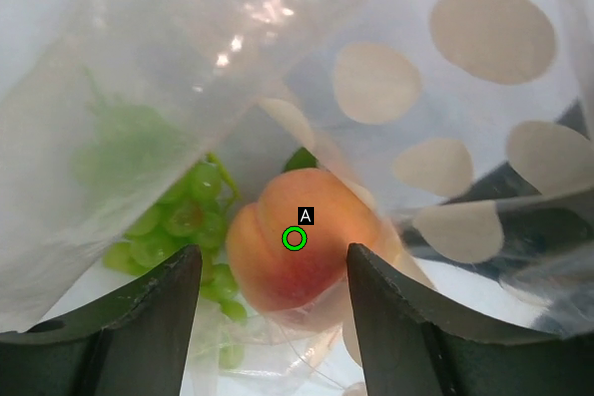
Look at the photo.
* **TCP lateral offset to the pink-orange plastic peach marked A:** 0.8cm right
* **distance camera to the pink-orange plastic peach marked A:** 14.4cm
